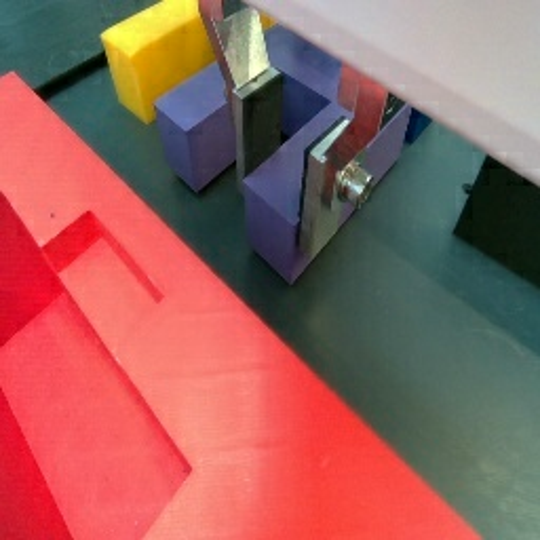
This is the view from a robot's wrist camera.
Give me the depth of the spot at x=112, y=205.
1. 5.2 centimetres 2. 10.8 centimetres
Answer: 2. 10.8 centimetres
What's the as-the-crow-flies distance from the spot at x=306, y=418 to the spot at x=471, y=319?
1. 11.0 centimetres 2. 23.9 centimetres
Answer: 1. 11.0 centimetres
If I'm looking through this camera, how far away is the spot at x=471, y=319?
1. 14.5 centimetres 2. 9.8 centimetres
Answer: 1. 14.5 centimetres
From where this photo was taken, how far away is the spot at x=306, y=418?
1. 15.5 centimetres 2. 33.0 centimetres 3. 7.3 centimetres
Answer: 3. 7.3 centimetres
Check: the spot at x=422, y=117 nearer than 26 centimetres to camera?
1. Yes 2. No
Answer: 1. Yes
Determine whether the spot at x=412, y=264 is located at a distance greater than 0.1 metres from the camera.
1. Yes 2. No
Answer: 1. Yes
